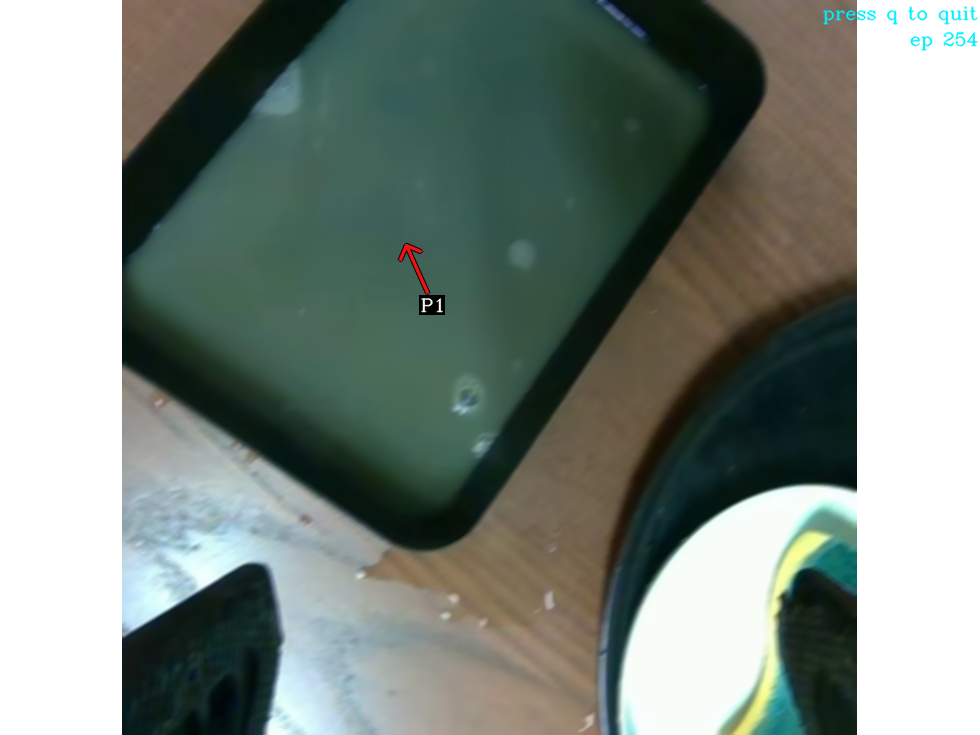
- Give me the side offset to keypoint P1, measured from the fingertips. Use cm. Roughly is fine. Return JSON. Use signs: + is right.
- {"right_cm": -6}
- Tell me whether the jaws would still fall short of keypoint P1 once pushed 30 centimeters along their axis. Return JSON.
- {"result": false}
